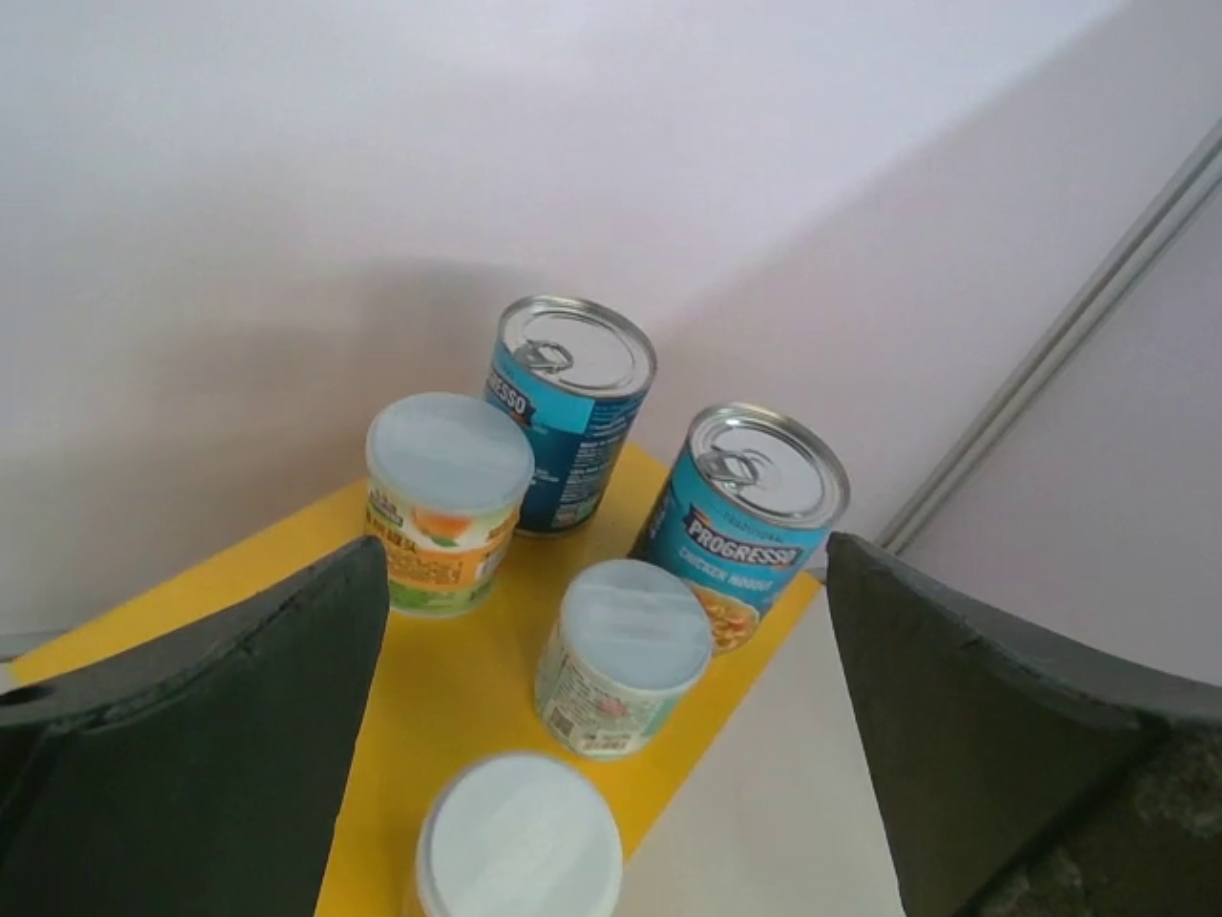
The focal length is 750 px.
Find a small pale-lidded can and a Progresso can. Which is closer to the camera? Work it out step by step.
Small pale-lidded can: pixel (631, 644), depth ≈ 31.2 cm
Progresso can: pixel (753, 497), depth ≈ 34.7 cm
Comparison: 31.2 < 34.7
Closer: small pale-lidded can
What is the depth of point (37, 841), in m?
0.060
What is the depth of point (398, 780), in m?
0.312
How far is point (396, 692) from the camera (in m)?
0.340
